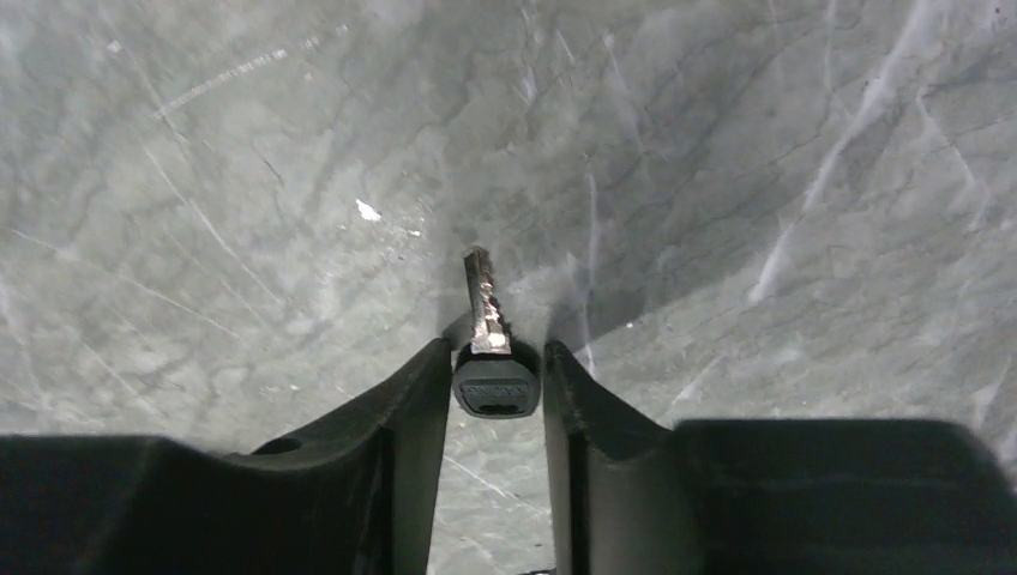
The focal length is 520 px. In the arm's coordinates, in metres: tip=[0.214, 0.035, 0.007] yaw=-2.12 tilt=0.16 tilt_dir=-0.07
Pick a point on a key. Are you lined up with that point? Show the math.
Key: at (495, 383)
Where the gripper would land: (498, 346)
Error right in the image: about 0.000 m
Error up in the image: about -0.011 m
Image right, in the arm's axes = (cos(yaw), sin(yaw)) = (cos(-2.12), sin(-2.12)) = (-0.522, -0.853)
Image up, in the arm's axes = (-sin(yaw), cos(yaw)) = (0.853, -0.522)
Move = error right * image right + error up * image up = 0.000 * (-0.522, -0.853) + (-0.011) * (0.853, -0.522) = (-0.009, 0.006) m
Target = tip + move = (0.214, 0.035) + (-0.009, 0.006) = (0.205, 0.041) m
Length of the move = sqrt((-0.009)^2 + 0.006^2) = 0.011 m
Lined up (within 0.02 m)? 0.011 < 0.02, so yes
